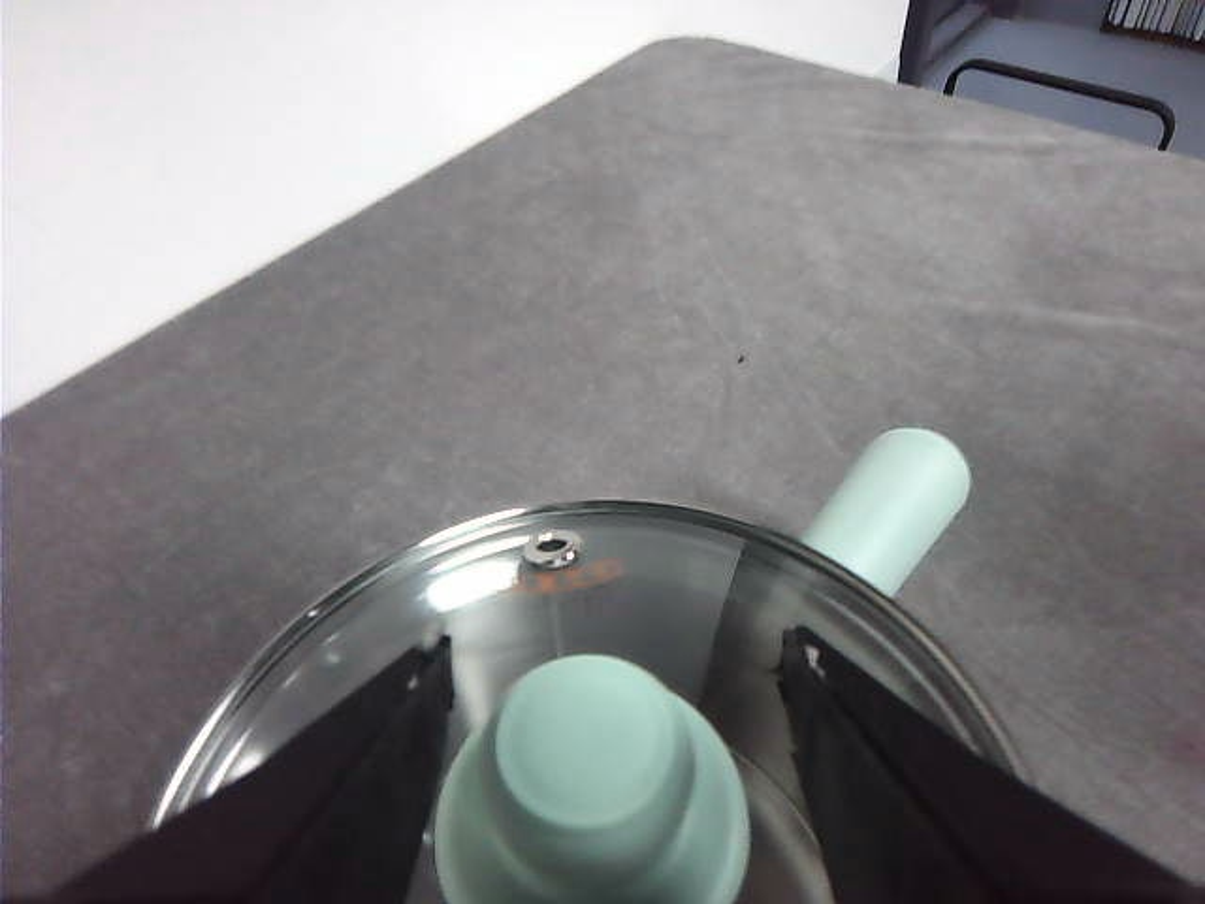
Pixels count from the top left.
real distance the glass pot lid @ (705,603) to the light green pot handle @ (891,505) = 66 mm
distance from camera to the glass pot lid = 207 mm
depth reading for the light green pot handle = 237 mm
